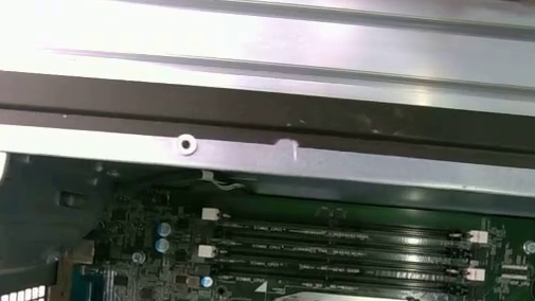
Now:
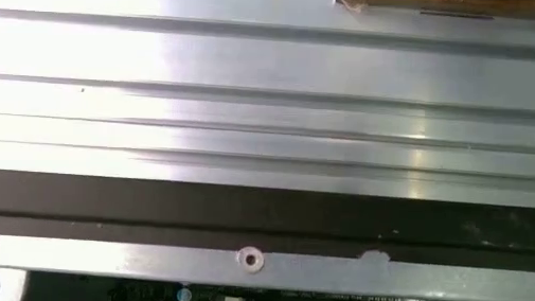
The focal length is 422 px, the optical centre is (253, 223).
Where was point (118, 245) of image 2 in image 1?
[78, 132]
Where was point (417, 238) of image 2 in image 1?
[320, 128]
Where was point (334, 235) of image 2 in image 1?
[252, 125]
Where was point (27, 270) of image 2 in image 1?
[5, 153]
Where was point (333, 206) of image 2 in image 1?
[251, 101]
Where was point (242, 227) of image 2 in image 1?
[178, 117]
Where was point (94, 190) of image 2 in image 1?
[61, 86]
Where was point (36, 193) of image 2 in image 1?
[14, 88]
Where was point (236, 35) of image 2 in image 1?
[217, 10]
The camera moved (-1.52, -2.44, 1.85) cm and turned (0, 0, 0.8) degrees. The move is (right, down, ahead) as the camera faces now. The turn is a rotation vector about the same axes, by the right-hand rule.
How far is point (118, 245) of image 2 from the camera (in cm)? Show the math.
Match in image 1: (78, 132)
Lens distortion: small
Corrected for the turn = (78, 132) rotated by (0, 0, -0.8) degrees = (77, 134)
Disparity in y = 134 − 245 = -111 px
Pixels from centre = 134 − 223 = -89 px
Depth = (focal length × move down − pixels from centre × move ahead) / disparity = (422 × (-2.44) − (-89) × 1.85) / (-111) = (-1029.68 − (-164.65)) / (-111) = -865.03 / (-111) = 7.8 cm
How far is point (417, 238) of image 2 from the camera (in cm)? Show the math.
Match in image 1: (320, 128)
Lens distortion: small
Corrected for the turn = (320, 128) rotated by (0, 0, -0.8) degrees = (319, 127)
Disparity in y = 127 − 238 = -111 px
Pixels from centre = 127 − 223 = -96 px
Depth = (focal length × move down − pixels from centre × move ahead) / disparity = (422 × (-2.44) − (-96) × 1.85) / (-111) = (-1029.68 − (-177.6)) / (-111) = -852.08 / (-111) = 7.7 cm
